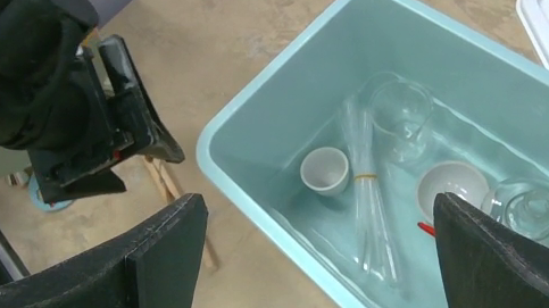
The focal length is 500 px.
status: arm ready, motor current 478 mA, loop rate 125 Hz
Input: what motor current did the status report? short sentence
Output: The motor current is 478 mA.
Input: how far in front of the tool tip is the tub @ column 264, row 184, along the approach
Answer in millimetres. Roughly is fine. Tell me briefly.
Output: About 180 millimetres along the axis.
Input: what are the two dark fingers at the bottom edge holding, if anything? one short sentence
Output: They aren't holding anything.
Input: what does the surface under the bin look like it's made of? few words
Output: Light brown wood or wood-look board
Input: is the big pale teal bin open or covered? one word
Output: Open
